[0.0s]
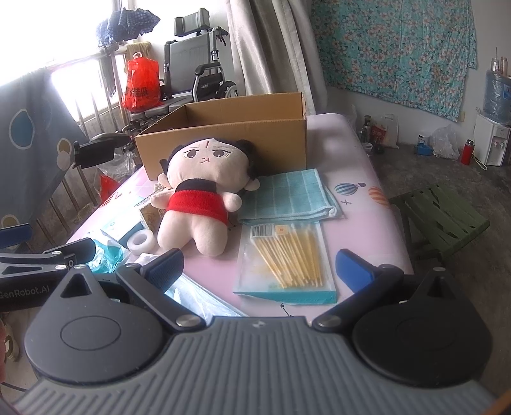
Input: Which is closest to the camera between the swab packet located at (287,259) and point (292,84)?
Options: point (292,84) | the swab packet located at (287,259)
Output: the swab packet located at (287,259)
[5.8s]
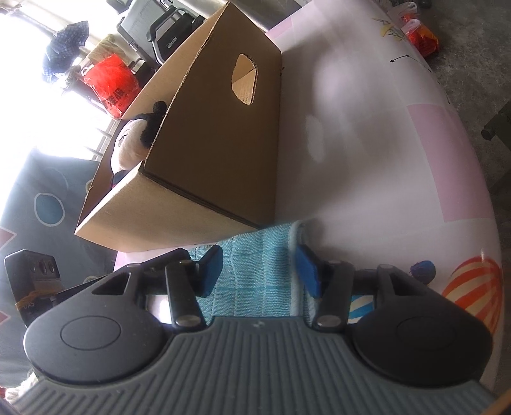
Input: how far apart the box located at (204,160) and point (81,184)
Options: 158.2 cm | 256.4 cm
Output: 158.2 cm
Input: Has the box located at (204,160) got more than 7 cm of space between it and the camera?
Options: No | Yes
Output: Yes
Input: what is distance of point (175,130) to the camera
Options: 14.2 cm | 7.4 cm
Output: 14.2 cm
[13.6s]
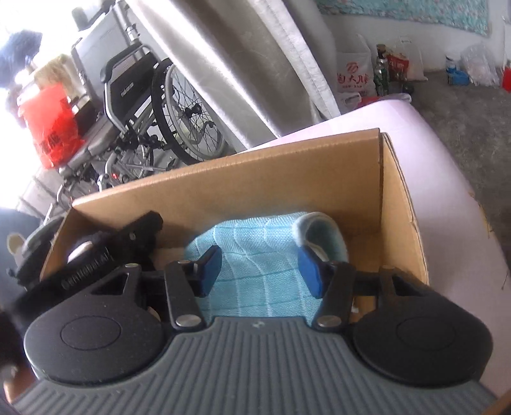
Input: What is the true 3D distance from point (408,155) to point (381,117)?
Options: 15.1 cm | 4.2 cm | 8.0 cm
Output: 8.0 cm
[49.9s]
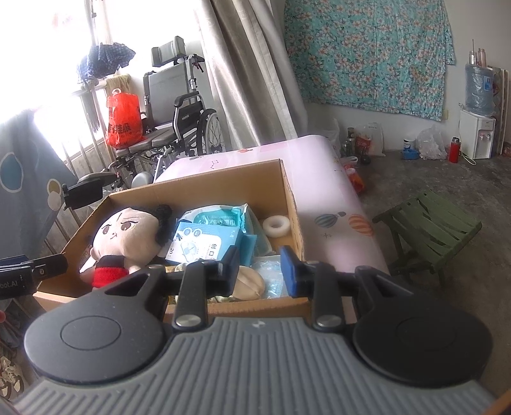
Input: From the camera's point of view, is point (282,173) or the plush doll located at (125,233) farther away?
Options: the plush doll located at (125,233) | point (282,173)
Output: point (282,173)
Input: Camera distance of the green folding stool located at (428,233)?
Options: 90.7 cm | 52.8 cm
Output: 52.8 cm
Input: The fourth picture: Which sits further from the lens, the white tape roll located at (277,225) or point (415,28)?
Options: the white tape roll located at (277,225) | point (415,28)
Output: point (415,28)
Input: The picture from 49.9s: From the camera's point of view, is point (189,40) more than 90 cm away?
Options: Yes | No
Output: Yes
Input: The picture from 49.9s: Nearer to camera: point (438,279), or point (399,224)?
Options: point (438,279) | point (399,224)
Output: point (399,224)
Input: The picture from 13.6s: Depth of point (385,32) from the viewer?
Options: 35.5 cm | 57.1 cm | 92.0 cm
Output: 92.0 cm
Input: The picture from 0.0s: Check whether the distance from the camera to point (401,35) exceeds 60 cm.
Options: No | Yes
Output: Yes
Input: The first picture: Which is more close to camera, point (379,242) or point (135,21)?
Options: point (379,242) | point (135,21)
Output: point (379,242)
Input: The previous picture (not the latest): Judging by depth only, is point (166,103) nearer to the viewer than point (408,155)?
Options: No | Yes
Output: No
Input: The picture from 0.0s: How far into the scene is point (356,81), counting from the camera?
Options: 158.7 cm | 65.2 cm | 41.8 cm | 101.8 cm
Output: 158.7 cm
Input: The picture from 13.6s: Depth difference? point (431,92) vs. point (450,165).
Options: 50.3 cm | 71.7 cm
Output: 71.7 cm
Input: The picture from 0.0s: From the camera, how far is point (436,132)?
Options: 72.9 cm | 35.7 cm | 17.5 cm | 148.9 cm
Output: 148.9 cm
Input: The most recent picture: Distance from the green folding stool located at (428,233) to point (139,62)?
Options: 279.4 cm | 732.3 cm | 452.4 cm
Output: 279.4 cm
